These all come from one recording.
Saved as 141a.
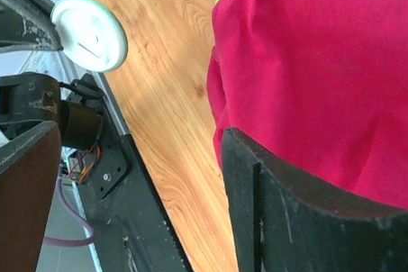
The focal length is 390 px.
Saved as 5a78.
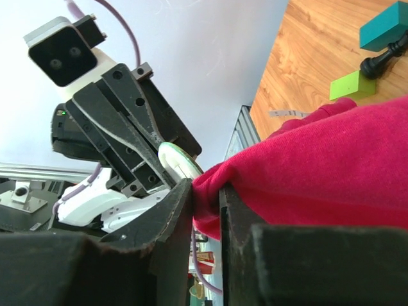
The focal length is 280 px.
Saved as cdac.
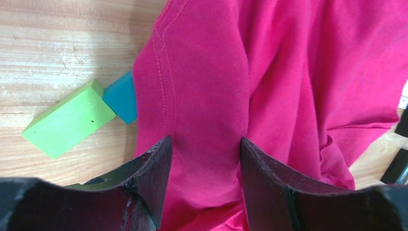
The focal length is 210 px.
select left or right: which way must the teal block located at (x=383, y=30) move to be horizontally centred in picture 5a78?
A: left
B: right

A

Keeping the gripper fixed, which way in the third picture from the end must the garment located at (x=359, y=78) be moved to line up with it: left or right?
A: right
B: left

B

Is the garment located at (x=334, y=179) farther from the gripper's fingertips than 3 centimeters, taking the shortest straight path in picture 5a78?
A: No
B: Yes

B

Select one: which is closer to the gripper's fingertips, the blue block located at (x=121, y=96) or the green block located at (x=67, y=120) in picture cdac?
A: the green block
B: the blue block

B

